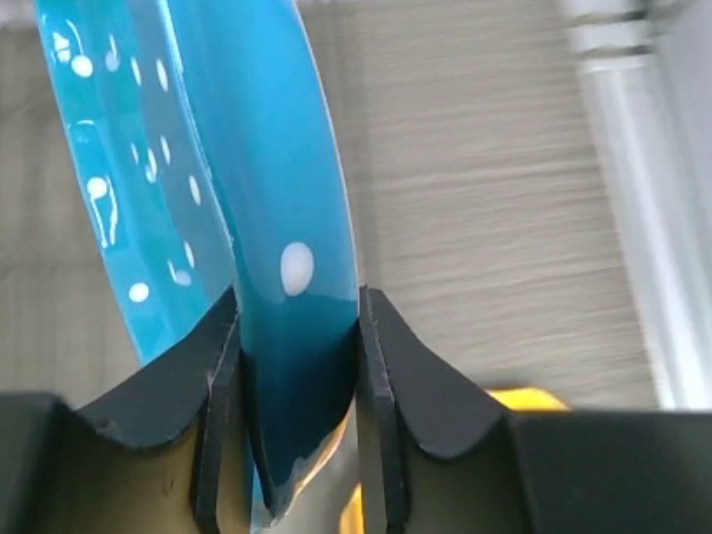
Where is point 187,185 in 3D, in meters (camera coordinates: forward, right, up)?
(0.194, -0.049, 0.023)

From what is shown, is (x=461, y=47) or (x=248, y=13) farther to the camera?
(x=461, y=47)

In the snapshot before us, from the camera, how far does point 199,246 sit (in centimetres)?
20.0

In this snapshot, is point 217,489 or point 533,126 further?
point 533,126

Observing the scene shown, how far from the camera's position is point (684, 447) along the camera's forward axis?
0.035 metres

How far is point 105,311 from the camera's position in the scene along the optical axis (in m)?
0.435

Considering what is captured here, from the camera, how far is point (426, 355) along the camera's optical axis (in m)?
0.105

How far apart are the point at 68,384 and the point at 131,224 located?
0.234m

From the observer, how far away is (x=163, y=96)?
0.190 metres

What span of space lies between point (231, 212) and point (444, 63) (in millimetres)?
438

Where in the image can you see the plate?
[171, 84]

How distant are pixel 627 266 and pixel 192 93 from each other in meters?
0.451

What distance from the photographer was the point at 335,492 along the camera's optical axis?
0.432 metres

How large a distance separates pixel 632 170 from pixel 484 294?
0.537 feet

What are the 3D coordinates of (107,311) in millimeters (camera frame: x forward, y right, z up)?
(435, -160, -28)

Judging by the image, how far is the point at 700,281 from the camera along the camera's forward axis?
52.8 centimetres

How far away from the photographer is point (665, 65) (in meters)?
0.553

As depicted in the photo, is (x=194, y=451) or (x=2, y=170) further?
(x=2, y=170)
